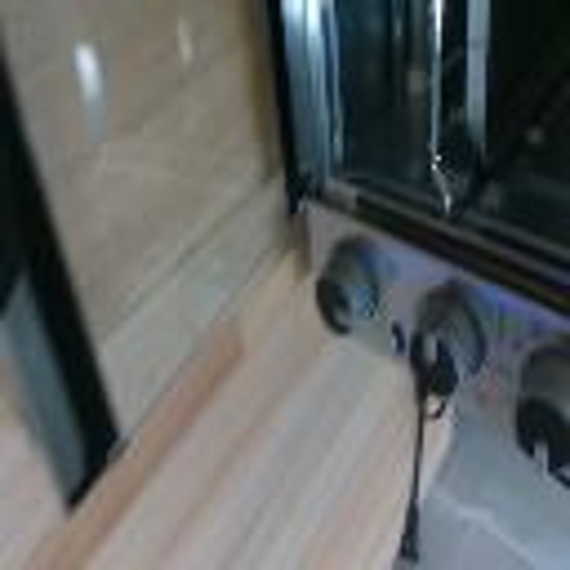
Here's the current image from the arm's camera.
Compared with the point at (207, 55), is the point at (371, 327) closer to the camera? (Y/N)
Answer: N.
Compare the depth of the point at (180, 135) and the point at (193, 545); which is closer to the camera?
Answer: point at (180, 135)
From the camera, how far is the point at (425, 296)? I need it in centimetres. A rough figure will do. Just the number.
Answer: 32
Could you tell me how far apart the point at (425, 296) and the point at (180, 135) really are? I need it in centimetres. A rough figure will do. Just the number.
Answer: 15
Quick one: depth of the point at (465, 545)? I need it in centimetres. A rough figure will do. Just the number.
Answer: 68
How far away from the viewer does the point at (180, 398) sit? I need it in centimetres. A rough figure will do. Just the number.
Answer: 33
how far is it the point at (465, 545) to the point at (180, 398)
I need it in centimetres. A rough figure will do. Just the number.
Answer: 49
